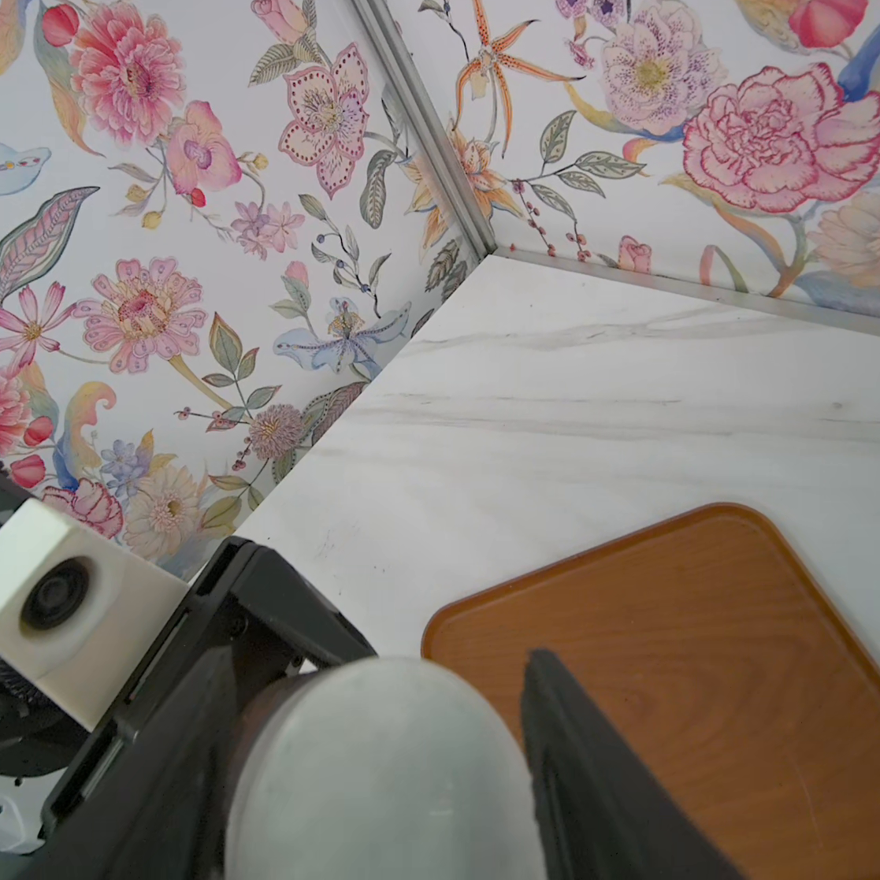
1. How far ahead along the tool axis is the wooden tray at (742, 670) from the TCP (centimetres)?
18.6 centimetres ahead.
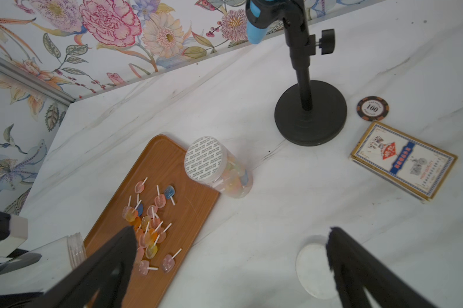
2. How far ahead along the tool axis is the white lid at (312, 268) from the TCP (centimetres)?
8.2 centimetres ahead.
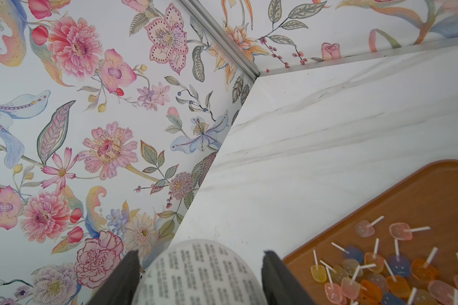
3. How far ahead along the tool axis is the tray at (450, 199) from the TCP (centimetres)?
15.3 centimetres ahead.
